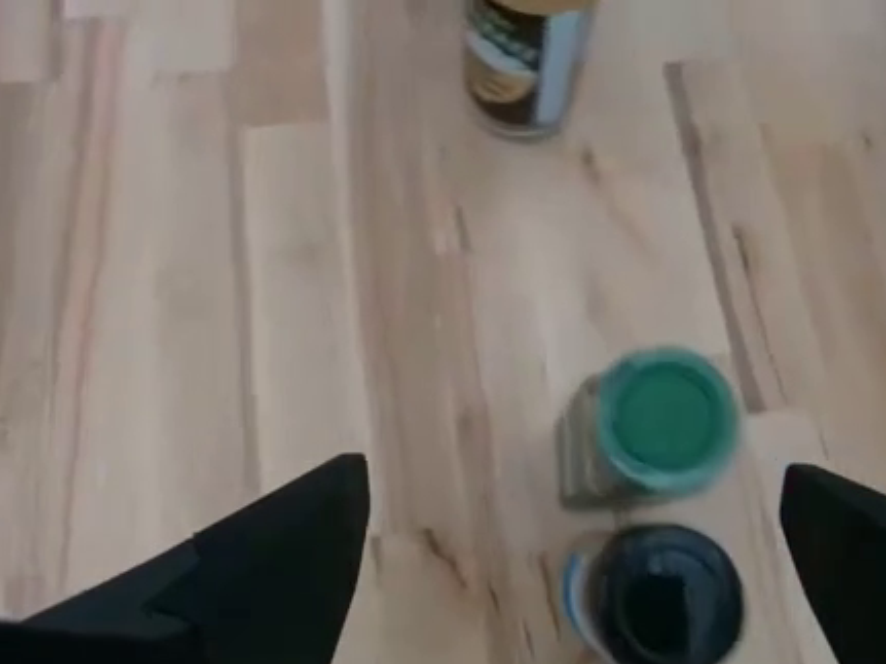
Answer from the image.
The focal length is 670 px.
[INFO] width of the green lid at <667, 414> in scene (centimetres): 4.2
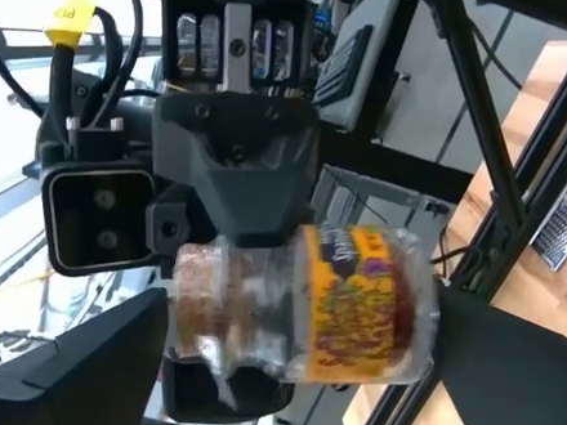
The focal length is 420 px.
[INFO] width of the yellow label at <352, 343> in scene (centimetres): 1.8
